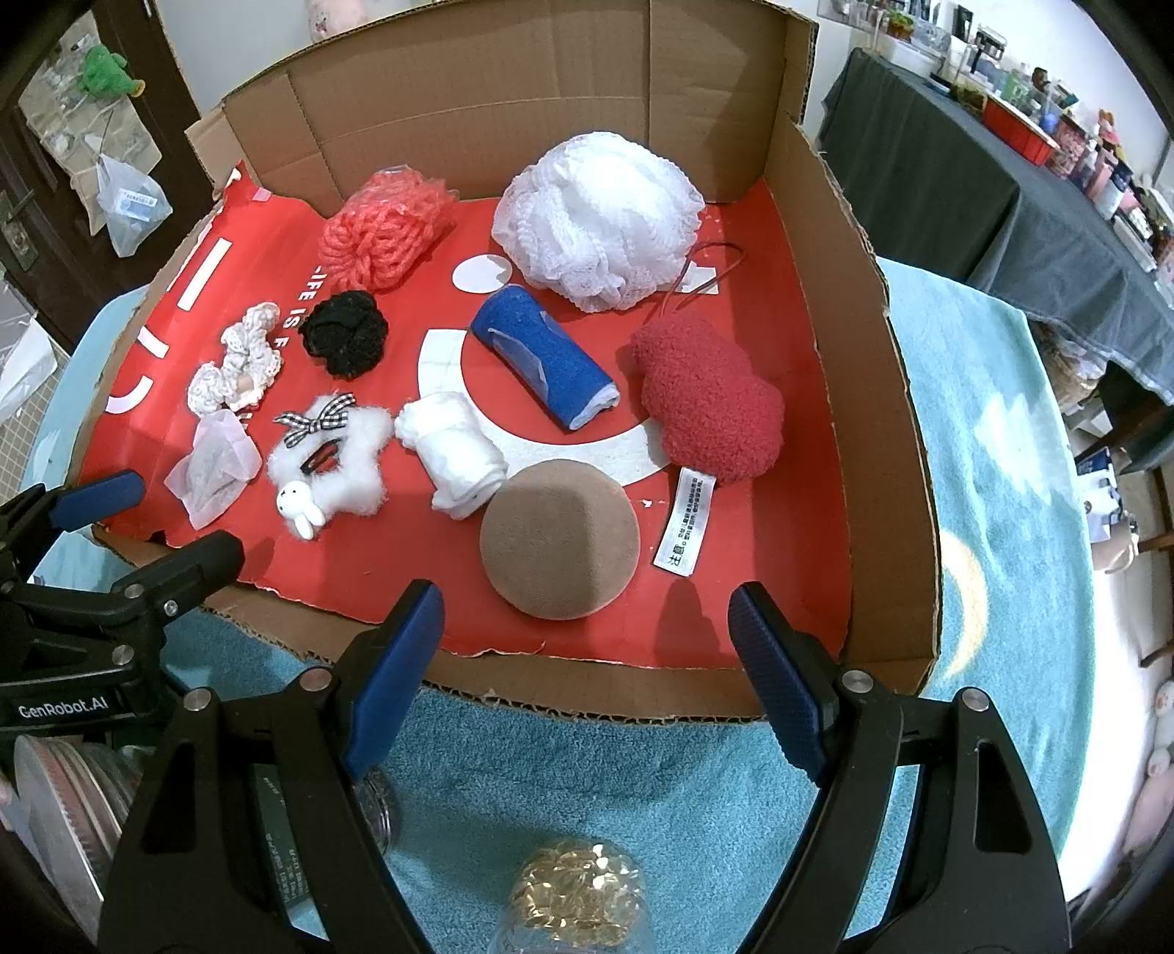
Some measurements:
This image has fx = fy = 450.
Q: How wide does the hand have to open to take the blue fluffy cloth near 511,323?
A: 2.4 cm
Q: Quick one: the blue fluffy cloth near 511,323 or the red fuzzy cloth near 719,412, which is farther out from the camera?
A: the blue fluffy cloth
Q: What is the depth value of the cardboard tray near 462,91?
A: 17.9 cm
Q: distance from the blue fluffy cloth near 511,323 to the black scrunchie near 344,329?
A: 7.5 cm
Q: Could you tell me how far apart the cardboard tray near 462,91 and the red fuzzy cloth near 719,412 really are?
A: 22.3 cm
